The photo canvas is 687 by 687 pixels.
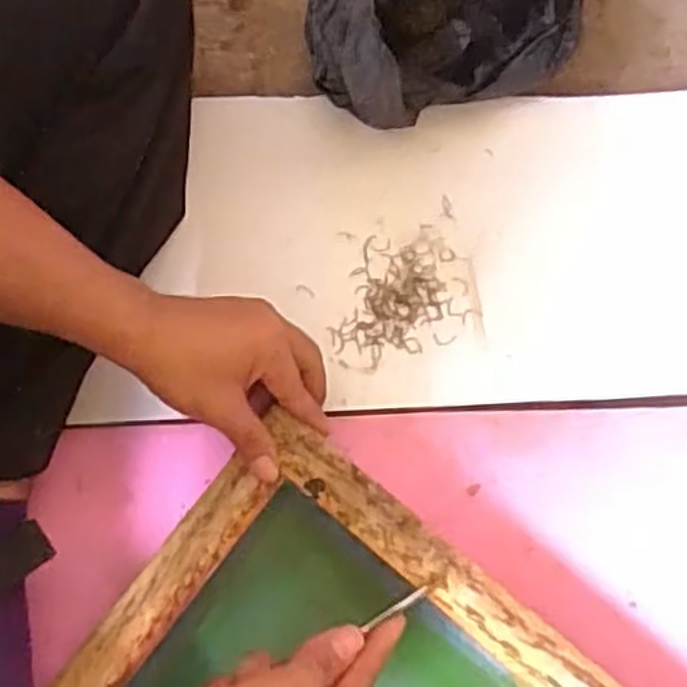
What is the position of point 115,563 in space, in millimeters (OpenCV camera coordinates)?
(-156, 140, 573)

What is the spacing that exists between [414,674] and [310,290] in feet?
0.815

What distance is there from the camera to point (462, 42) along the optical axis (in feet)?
1.929

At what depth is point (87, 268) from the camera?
0.457 m

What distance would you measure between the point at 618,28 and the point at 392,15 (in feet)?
0.685

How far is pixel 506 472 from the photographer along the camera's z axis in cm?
59.3

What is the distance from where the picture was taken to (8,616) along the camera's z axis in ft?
1.640

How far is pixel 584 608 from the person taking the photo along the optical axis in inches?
23.08

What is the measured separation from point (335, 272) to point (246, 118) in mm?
134

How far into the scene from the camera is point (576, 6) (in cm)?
57.2

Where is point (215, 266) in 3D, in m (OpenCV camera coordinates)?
(-0.095, -0.059, 0.581)

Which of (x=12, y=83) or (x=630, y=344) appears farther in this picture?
(x=630, y=344)

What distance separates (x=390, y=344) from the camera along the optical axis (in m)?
0.599

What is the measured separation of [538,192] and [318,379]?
22.4 cm

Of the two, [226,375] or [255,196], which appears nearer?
[226,375]

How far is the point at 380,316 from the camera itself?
600 mm

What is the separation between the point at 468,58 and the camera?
594 mm

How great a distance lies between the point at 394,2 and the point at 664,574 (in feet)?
1.375

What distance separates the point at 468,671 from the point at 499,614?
49 millimetres

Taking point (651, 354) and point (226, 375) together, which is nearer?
point (226, 375)

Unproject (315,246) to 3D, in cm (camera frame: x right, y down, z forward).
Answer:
(-2.3, -7.6, 60.1)
